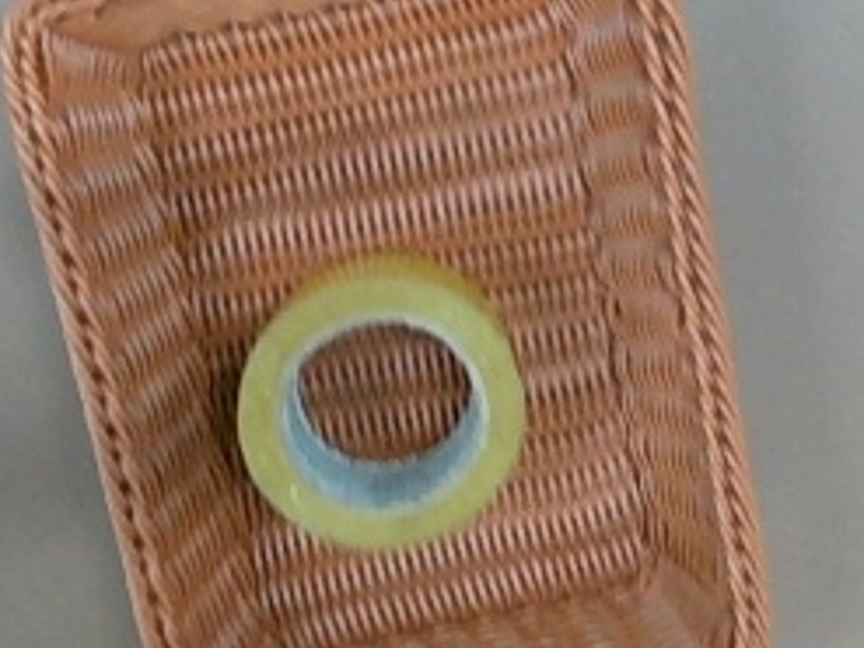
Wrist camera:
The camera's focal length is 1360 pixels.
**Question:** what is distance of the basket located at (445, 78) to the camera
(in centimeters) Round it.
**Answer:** 55 centimeters

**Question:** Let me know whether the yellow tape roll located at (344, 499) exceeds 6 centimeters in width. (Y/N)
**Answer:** Y

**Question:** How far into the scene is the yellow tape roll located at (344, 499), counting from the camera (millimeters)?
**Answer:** 536 millimeters

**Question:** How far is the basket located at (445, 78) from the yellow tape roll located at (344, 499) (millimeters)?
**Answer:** 172 millimeters

